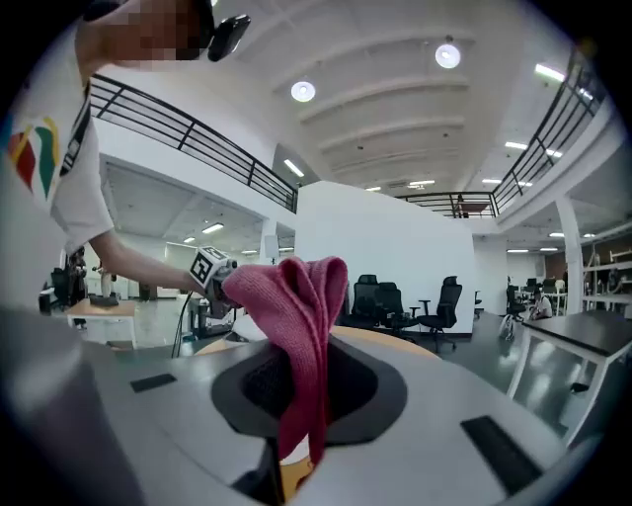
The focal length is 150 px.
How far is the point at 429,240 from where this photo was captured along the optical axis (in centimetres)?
242.8

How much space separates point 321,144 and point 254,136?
319.6 cm

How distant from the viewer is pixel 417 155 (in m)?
4.666

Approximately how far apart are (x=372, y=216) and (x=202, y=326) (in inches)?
153.65

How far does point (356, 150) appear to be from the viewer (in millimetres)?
5221

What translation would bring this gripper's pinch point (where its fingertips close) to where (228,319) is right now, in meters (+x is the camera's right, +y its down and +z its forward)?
(-1.681, 1.149, 2.561)

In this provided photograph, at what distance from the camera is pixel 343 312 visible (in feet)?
7.954

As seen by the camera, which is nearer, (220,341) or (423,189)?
(220,341)

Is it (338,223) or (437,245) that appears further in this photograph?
(338,223)

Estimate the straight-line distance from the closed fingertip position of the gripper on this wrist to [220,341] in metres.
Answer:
0.726

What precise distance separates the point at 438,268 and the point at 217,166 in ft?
15.058

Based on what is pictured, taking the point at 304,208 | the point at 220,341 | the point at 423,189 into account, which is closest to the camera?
the point at 220,341

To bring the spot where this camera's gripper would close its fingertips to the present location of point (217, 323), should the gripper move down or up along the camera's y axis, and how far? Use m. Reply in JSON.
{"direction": "down", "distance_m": 1.167}

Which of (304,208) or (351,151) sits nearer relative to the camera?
(304,208)

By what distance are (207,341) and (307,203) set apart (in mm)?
3746

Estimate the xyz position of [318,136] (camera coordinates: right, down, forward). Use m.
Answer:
(0.223, -4.700, 4.771)

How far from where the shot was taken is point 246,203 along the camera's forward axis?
2692 mm

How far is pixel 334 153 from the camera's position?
18.073ft

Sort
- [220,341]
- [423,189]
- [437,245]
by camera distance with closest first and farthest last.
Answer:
[220,341]
[437,245]
[423,189]

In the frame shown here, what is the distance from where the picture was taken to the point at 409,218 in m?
2.639

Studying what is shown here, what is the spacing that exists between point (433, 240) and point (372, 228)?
3.999ft

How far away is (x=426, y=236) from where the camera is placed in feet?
8.076

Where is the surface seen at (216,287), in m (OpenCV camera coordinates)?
(-0.200, 0.057, 0.279)

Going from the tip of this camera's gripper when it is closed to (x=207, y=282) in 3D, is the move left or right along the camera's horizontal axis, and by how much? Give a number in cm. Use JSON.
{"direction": "left", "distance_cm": 21.2}

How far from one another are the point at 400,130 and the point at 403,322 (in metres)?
6.147

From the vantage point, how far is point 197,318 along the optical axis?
202.1 centimetres

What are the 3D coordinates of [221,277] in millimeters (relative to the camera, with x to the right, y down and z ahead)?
(-197, 38, 295)
